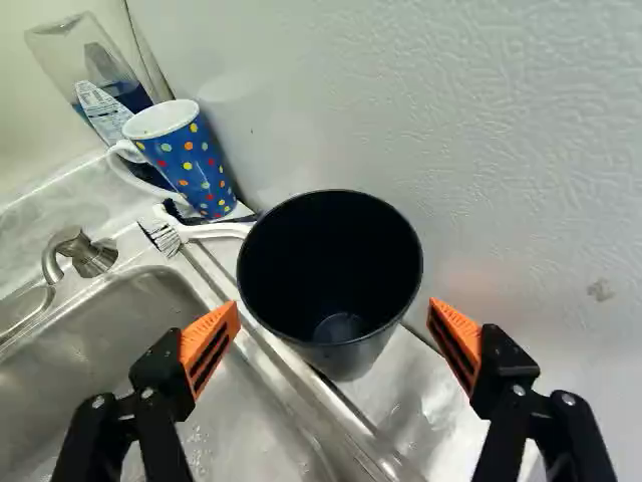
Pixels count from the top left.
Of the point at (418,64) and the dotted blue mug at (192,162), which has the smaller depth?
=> the point at (418,64)
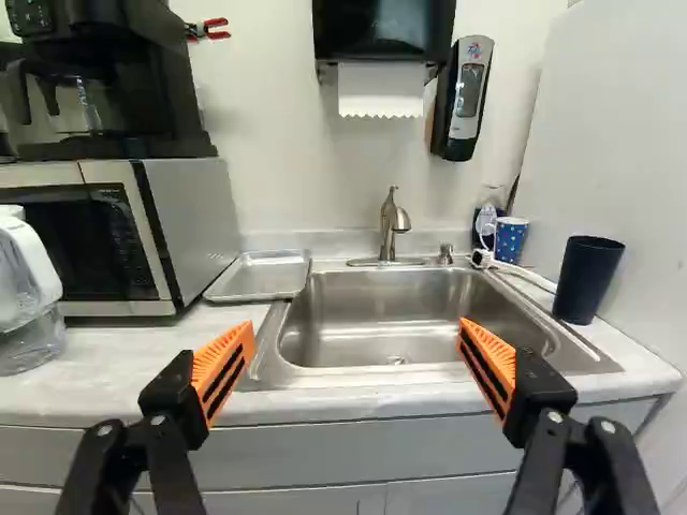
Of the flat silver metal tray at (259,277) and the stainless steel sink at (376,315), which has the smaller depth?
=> the flat silver metal tray
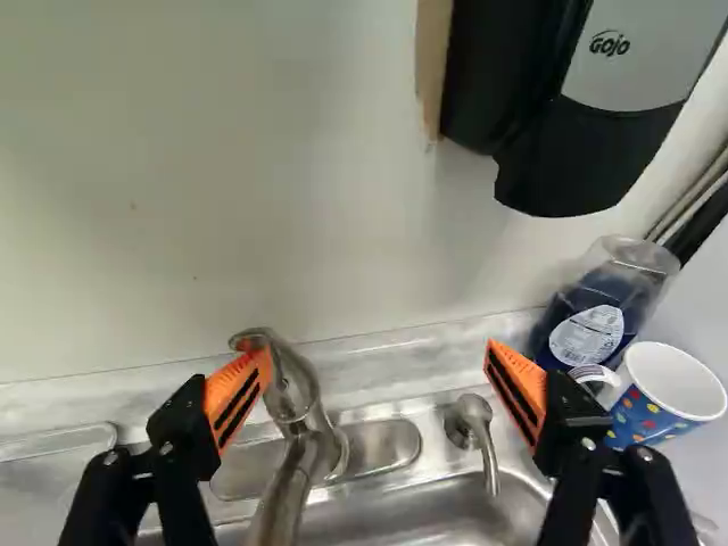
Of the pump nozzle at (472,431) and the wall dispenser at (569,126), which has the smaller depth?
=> the wall dispenser
